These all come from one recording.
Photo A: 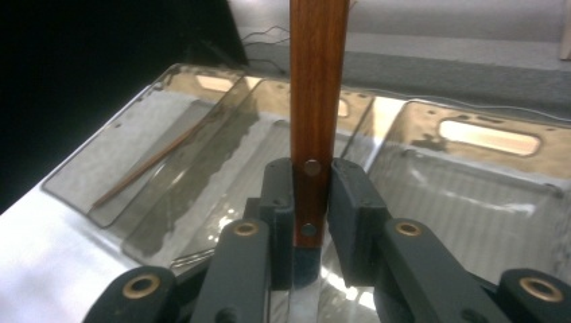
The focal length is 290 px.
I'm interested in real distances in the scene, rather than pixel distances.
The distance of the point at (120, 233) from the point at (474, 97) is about 1575 mm.
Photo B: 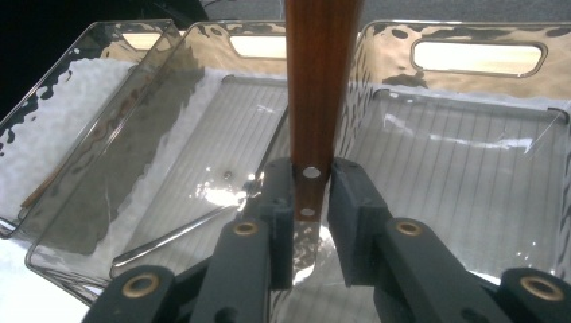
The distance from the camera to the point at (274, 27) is 273 mm.
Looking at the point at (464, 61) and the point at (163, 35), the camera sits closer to the point at (464, 61).
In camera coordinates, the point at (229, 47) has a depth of 323 mm.
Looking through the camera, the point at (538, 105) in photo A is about 1270 mm away.
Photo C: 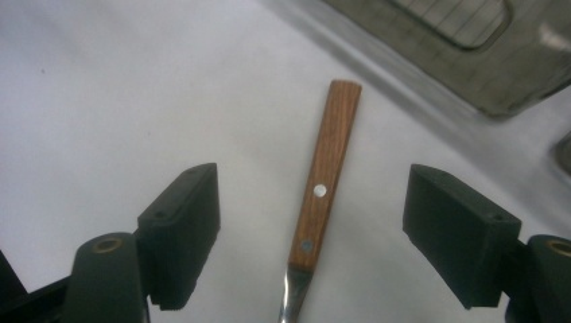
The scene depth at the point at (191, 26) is 186 mm.
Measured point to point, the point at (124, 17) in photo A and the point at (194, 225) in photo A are 1141 mm apart.
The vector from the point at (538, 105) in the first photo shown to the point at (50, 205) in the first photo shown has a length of 1711 mm.
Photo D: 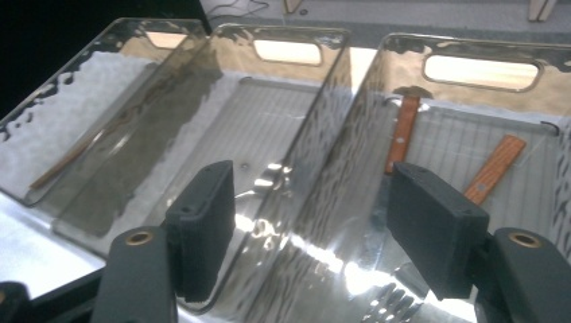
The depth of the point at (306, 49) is 314 mm.
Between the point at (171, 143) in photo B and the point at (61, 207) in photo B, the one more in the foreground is the point at (61, 207) in photo B.
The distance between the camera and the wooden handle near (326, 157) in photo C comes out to 145 mm.
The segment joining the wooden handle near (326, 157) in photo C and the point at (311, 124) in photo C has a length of 26 mm.
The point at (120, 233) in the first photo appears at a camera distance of 303 mm.
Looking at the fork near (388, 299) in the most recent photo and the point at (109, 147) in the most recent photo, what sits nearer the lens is the fork near (388, 299) in the most recent photo.
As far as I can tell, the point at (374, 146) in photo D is 287 mm from the camera.
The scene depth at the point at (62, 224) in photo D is 223 mm.
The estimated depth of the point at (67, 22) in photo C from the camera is 198 mm.
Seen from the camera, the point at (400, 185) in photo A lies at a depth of 327 mm.
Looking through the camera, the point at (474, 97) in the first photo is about 1388 mm away.
